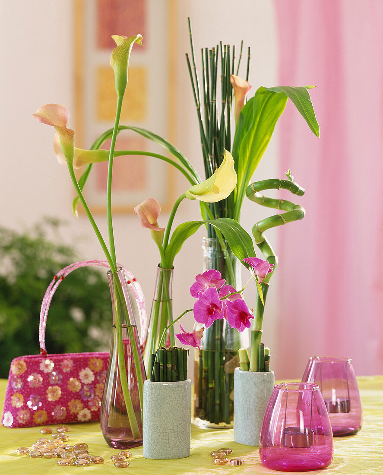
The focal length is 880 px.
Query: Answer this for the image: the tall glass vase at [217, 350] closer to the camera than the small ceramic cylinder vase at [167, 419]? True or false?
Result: False.
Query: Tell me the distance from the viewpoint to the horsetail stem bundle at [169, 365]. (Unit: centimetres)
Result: Approximately 110.9 centimetres.
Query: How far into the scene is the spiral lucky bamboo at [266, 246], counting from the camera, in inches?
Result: Approximately 47.7 inches.
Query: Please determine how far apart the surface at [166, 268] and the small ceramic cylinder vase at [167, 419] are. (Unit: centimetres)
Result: Approximately 23.1 centimetres.
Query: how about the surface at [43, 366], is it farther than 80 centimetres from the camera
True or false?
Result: True.
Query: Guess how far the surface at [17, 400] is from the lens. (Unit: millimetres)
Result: Approximately 1268 millimetres.
